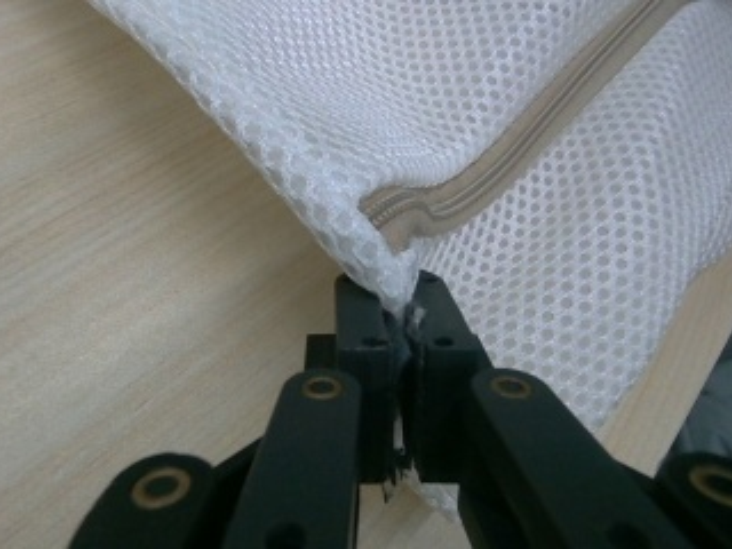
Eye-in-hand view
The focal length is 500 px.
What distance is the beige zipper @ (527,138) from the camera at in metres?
0.147 m.
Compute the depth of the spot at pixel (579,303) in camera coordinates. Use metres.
0.117 m.
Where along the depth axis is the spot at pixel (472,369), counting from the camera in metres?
0.076 m.
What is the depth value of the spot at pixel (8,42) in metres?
0.122 m.
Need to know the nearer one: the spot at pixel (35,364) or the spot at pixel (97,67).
The spot at pixel (35,364).
